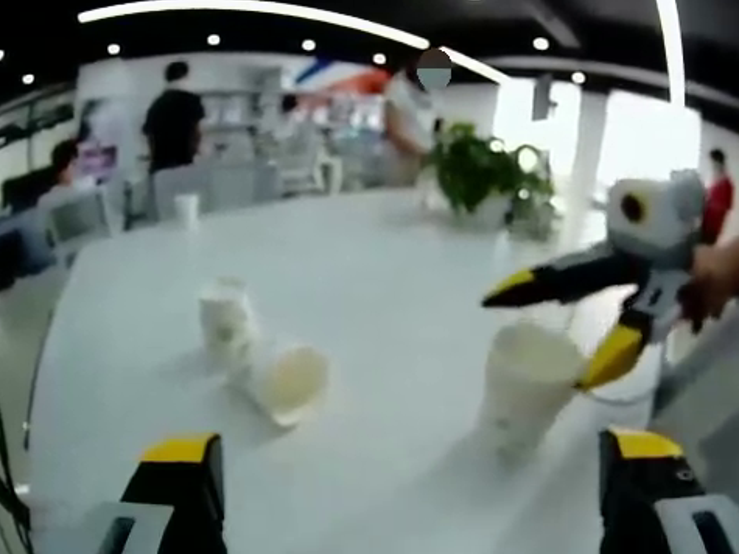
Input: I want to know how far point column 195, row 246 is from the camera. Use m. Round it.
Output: 0.69 m
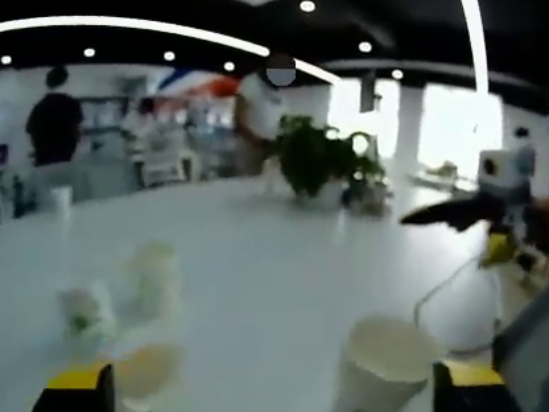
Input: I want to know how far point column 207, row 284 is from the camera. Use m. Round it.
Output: 0.41 m
